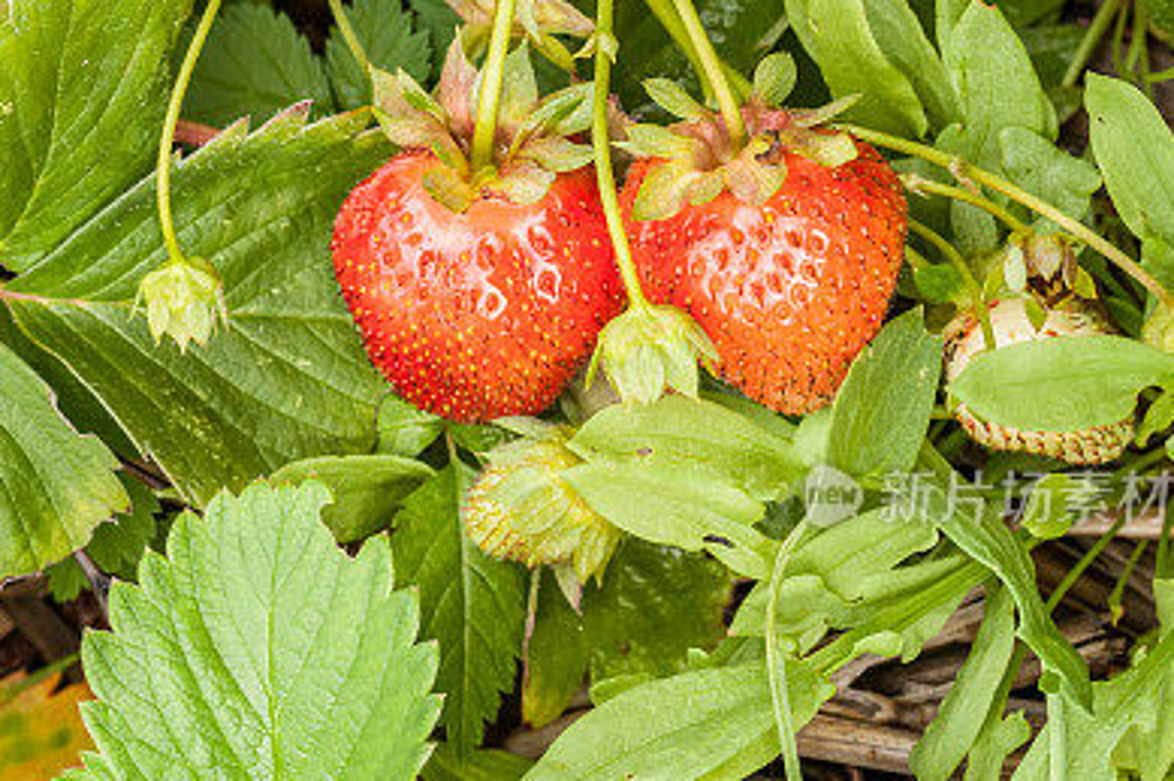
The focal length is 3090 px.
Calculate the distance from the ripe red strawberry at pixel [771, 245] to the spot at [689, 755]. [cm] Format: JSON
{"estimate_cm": 5.6}
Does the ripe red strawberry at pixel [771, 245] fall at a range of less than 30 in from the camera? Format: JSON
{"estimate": true}
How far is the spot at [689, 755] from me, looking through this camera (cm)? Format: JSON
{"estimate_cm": 33.4}
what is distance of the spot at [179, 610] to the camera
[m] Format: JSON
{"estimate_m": 0.344}
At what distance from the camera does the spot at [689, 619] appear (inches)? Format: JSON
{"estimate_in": 14.3}
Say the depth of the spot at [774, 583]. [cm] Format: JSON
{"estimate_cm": 32.2}
